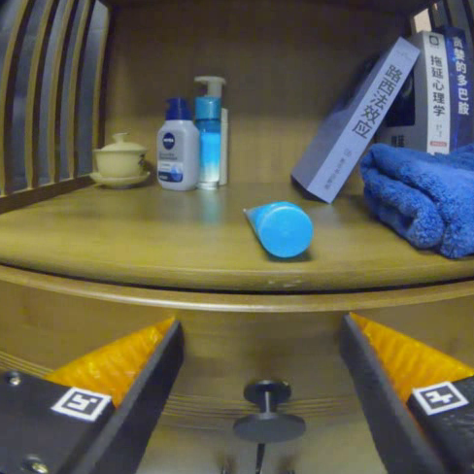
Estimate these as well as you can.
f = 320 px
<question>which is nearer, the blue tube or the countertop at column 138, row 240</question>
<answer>The blue tube</answer>
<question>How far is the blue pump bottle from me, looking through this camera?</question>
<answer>17.0 inches</answer>
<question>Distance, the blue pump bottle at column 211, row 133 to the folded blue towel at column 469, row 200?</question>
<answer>13.7 inches</answer>
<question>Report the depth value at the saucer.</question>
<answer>16.3 inches</answer>
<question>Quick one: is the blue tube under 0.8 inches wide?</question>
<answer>No</answer>
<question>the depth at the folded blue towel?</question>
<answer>6.7 inches</answer>
